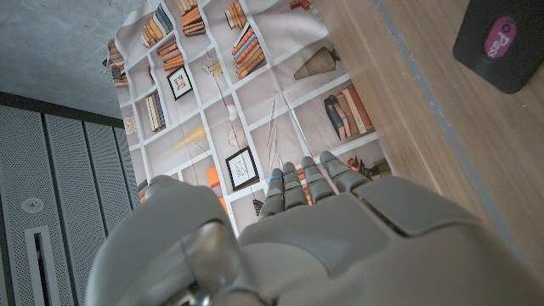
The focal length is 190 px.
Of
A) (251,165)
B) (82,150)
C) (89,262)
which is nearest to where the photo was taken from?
(251,165)

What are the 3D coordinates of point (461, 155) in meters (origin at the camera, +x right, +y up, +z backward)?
(0.241, 0.004, -0.235)

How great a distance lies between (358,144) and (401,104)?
0.620ft

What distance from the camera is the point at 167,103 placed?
0.748 meters

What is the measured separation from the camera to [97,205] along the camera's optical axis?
45.31 inches

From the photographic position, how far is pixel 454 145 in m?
0.242

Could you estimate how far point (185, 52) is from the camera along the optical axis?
74.3cm

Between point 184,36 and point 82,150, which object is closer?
point 184,36

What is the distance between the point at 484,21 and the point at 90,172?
1.657 m

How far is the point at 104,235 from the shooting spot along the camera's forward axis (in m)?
1.123

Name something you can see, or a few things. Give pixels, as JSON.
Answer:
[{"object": "black card holder", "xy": [501, 47]}]

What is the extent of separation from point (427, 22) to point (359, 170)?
34.0 cm

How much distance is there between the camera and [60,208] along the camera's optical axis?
100.4 cm

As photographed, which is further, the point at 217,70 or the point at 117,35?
the point at 117,35

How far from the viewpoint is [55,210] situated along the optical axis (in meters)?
0.985

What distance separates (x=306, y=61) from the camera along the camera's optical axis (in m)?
0.572

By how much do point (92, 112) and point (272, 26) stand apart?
4.682 ft

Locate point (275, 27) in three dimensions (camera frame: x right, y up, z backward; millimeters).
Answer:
(26, 386, -609)
